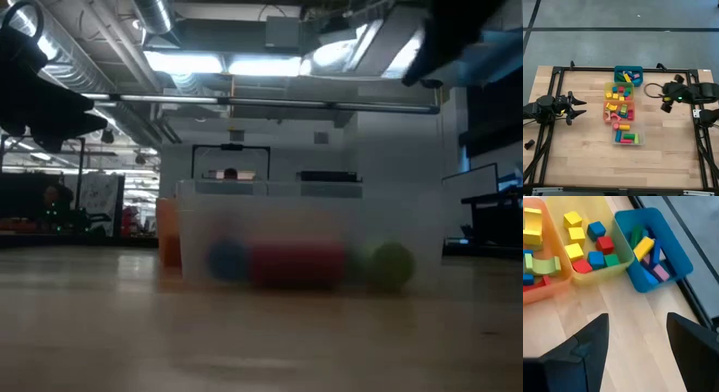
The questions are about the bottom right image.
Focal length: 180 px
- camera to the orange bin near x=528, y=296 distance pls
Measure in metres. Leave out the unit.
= 0.286
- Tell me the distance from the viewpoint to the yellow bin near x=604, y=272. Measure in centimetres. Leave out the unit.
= 33.5
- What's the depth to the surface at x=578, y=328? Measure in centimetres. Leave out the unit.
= 33.0
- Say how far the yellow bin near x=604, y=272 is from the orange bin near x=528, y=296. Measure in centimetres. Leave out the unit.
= 13.8
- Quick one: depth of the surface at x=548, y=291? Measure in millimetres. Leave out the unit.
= 303
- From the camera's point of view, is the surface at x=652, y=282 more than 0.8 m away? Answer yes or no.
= no
